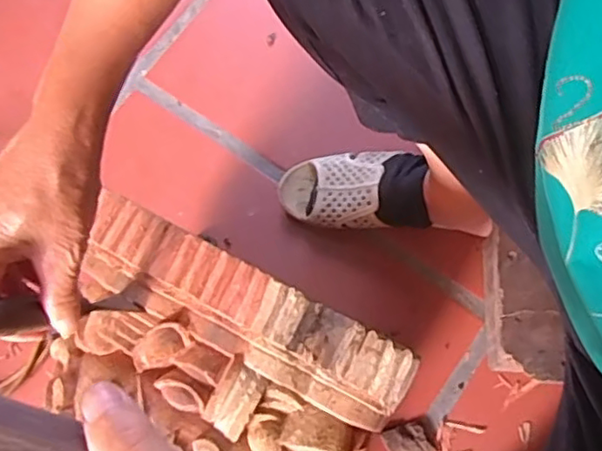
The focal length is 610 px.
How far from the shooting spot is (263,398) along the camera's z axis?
0.44 meters

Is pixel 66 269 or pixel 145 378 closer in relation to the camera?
pixel 66 269

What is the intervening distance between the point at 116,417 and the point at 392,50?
0.27 m

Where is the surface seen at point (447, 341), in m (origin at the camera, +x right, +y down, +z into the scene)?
(0.154, 0.123, 0.640)

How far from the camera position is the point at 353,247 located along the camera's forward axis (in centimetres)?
68.8

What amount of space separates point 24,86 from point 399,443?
0.62 metres

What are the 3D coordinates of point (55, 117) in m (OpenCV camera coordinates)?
(-0.127, -0.056, 0.319)

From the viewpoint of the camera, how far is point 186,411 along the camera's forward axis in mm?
442

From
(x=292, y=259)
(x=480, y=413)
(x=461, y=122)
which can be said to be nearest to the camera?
(x=461, y=122)

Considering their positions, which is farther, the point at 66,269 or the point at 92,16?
the point at 66,269

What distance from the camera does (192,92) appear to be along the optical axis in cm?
74.6

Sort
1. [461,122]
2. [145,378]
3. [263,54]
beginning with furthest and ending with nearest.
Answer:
[263,54], [145,378], [461,122]

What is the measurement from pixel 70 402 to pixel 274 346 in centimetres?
16.5

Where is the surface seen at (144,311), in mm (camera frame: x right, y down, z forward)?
(-117, 64, 461)

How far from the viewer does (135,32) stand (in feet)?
1.04

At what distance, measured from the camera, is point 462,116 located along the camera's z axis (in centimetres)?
40.2

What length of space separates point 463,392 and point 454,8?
0.40 metres

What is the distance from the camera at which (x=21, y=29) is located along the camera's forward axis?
81.3 cm

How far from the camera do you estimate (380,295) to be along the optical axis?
66.8 cm

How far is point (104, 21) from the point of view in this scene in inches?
12.16

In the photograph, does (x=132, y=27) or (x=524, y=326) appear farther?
(x=524, y=326)

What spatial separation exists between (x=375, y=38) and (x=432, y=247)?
0.35 metres

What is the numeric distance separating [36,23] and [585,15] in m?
0.76
